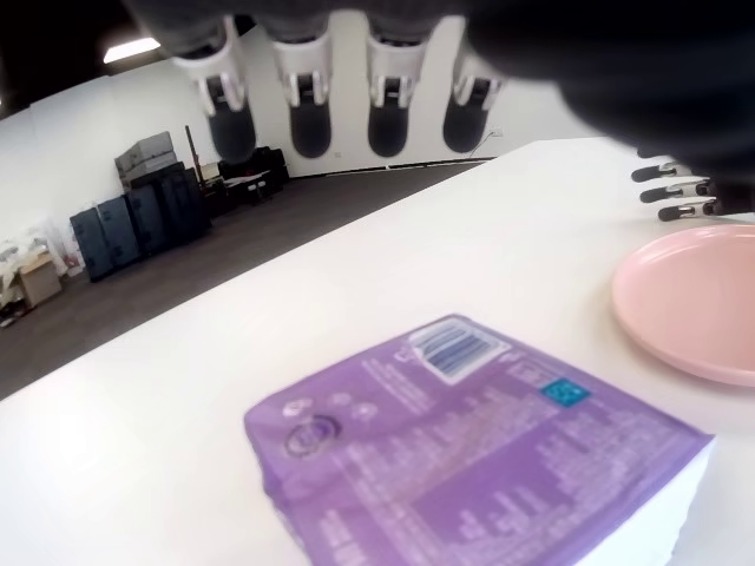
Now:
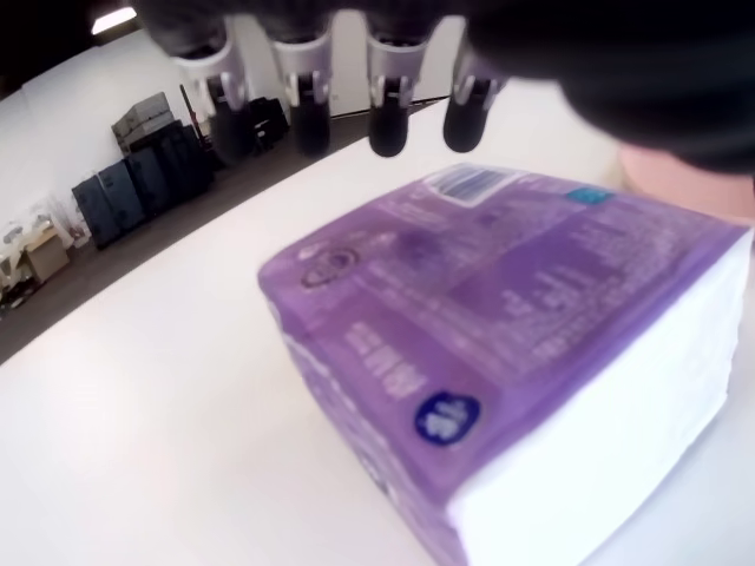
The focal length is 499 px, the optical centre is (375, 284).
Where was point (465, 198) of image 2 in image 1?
[447, 371]
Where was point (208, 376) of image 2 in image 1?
[192, 473]
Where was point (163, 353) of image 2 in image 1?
[149, 437]
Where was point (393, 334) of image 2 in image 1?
[362, 533]
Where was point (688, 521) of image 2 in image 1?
out of view
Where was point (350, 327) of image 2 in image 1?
[325, 513]
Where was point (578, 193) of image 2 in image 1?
[555, 389]
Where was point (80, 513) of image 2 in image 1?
out of view
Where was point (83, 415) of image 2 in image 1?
[70, 486]
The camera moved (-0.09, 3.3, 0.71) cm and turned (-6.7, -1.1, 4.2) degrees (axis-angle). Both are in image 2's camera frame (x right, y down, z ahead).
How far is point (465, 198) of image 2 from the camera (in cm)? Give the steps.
Same point in image 1: (447, 371)
Lens distortion: small
Corrected for the turn = (447, 371) rotated by (6.7, 1.1, -4.2) degrees = (460, 306)
Parallax in y = 306 - 198 = 108 px
Pixels from centre = 306 - 284 = 22 px
Depth = (focal length * move down - pixels from centre * move ahead) / parallax = (499 * 3.3 - 22 * 0.71) / 108 = (1646.7 - 15.62) / 108 = 1631.08 / 108 = 15.1 cm
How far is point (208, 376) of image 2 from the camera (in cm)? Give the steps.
Same point in image 1: (192, 473)
Lens distortion: too large to triangulate
Depth ≈ 24.4 cm
